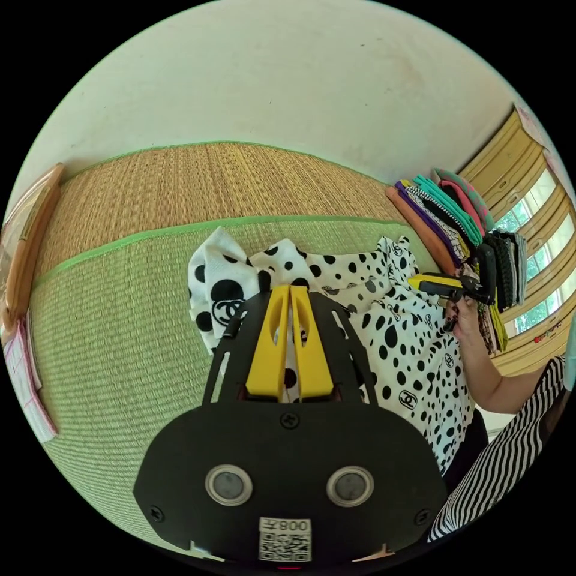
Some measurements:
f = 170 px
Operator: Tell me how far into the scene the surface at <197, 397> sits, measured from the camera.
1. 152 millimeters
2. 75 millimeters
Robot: 1
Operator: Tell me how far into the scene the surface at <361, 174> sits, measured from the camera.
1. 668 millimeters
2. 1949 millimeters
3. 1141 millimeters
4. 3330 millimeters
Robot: 1
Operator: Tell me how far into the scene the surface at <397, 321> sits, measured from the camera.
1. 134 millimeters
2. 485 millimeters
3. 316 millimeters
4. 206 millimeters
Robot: 3
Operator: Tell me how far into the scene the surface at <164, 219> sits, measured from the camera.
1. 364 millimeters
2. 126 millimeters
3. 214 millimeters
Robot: 3
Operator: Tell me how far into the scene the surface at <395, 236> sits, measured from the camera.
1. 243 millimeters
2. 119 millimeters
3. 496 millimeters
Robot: 3
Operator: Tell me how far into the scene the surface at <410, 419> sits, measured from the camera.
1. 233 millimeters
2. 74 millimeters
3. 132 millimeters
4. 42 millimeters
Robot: 1
